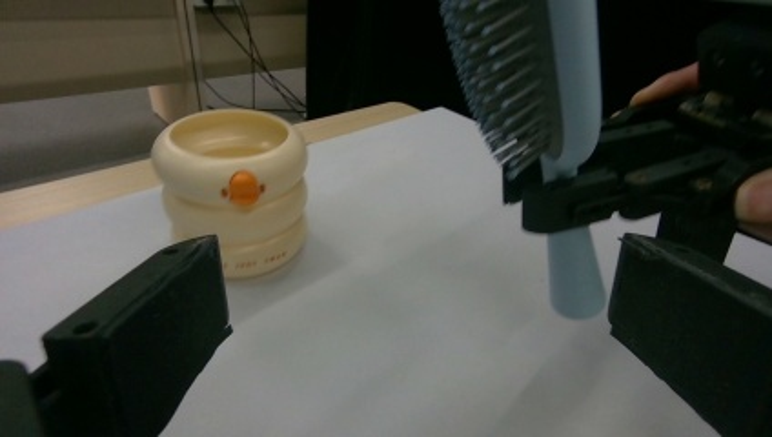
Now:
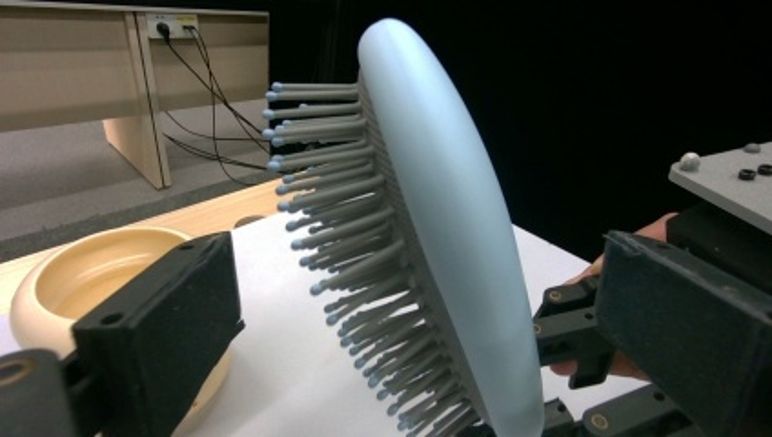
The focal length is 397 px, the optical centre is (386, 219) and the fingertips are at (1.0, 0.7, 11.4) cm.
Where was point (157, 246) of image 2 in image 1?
[253, 131]
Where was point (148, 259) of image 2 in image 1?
[250, 142]
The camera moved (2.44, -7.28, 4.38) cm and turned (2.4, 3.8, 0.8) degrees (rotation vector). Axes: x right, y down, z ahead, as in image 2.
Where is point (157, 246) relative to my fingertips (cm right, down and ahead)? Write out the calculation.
Match in image 1: (253, 131)
Lens distortion: small
With the camera's turn undone = (253, 131) rotated by (-2.4, -3.8, -0.8) degrees = (223, 148)
Shift in y = 148 - 246 = -98 px
Pixels from centre = 148 - 219 = -71 px
Depth = (focal length * move down - pixels from centre * move ahead) / shift = (397 * (-7.28) - (-71) * 4.38) / (-98) = (-2890.16 - (-310.98)) / (-98) = -2579.18 / (-98) = 26.3 cm
Right of the camera = (x - centre x) * depth / focal length = (157 - 386) * 26.3 / 397 = -15.2 cm
Down from the camera = (y - centre y) * depth / focal length = (246 - 219) * 26.3 / 397 = 1.8 cm
Offset = (right, down, depth) - fingertips = (-15.2, 1.8, 26.3) - (1.0, 0.7, 11.4) = (-16.2, 1.1, 14.9) cm
Between the fingers? no
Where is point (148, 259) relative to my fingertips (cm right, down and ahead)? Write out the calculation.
Match in image 1: (250, 142)
Lens distortion: small
With the camera's turn undone = (250, 142) rotated by (-2.4, -3.8, -0.8) degrees = (220, 160)
Shift in y = 160 - 259 = -99 px
Pixels from centre = 160 - 219 = -59 px
Depth = (focal length * move down - pixels from centre * move ahead) / shift = (397 * (-7.28) - (-59) * 4.38) / (-99) = (-2890.16 - (-258.42)) / (-99) = -2631.74 / (-99) = 26.6 cm
Right of the camera ~ -16.1 cm
Down from the camera ~ 2.7 cm
Offset = (right, down, depth) - fingertips = (-16.1, 2.7, 26.6) - (1.0, 0.7, 11.4) = (-17.1, 2.0, 15.2) cm
Between the fingers? no
